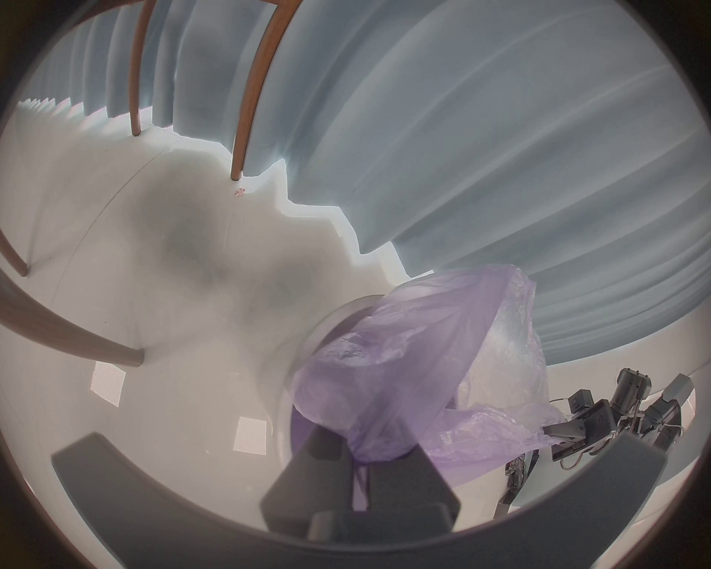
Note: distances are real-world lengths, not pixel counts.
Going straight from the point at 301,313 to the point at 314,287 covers 70 millimeters.
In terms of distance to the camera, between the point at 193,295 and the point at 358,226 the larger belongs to the point at 358,226.
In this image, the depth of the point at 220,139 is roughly 334 millimeters.
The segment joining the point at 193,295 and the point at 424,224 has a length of 549 millimeters.
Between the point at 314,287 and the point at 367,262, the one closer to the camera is the point at 314,287.
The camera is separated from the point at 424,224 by 488 millimeters.
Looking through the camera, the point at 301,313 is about 389 millimeters away.
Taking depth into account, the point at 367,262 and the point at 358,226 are 108 millimeters apart.
